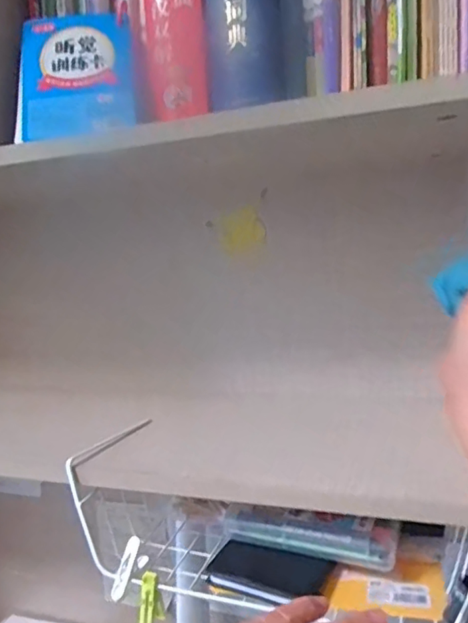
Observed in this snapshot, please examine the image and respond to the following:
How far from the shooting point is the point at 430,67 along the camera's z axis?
0.417 meters

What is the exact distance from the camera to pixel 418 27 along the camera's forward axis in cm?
41.6

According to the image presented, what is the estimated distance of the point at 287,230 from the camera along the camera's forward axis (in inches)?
26.14

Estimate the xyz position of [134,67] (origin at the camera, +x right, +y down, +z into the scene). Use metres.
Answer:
(-0.092, -0.228, 0.481)

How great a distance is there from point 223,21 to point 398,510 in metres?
0.435

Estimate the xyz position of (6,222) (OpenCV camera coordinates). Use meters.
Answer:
(-0.319, -0.125, 0.721)

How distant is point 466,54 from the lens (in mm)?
416

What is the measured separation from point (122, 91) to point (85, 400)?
1.460 ft

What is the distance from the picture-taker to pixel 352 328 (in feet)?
2.171

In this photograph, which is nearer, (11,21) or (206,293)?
(11,21)

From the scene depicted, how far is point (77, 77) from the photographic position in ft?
1.547

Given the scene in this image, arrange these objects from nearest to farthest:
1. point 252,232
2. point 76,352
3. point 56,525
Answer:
point 252,232
point 76,352
point 56,525

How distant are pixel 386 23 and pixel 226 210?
0.923 ft

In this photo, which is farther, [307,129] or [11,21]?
[307,129]

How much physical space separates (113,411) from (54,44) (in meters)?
0.473

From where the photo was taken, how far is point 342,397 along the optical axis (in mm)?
660

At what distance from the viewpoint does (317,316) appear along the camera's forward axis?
0.677 metres

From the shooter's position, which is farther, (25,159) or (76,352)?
(76,352)

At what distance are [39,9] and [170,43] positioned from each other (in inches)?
5.68

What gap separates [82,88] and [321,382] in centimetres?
44.0

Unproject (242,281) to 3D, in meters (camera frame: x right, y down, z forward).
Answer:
(0.011, -0.040, 0.689)

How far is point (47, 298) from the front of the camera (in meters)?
0.780

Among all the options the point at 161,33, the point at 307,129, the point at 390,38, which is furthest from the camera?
the point at 307,129
